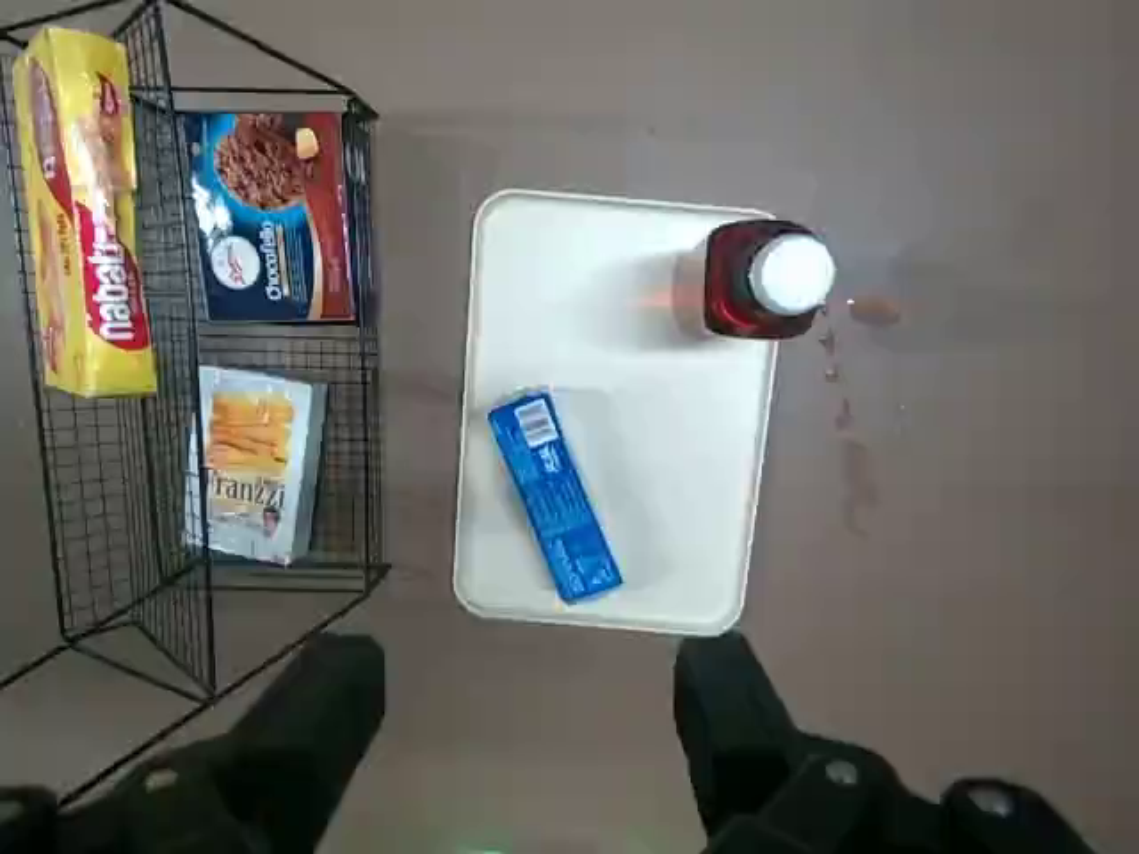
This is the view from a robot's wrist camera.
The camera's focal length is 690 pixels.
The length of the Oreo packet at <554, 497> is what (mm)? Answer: 179 mm
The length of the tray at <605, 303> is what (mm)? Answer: 381 mm
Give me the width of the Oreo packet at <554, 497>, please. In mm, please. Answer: 52 mm
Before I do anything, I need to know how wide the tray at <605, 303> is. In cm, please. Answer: 26.7 cm
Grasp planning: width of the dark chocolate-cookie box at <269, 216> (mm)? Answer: 120 mm
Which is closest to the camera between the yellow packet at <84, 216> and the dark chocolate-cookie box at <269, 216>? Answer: The yellow packet
